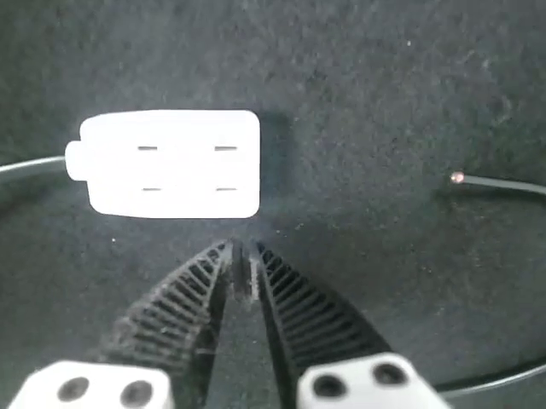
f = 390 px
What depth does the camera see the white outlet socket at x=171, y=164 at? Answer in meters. 0.112 m
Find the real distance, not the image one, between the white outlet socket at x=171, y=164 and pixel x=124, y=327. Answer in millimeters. 46 mm
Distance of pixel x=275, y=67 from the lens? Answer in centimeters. 11.9 cm
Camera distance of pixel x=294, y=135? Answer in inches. 5.0 in
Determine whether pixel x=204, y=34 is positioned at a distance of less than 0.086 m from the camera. nope
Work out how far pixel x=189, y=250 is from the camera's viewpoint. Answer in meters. 0.140 m
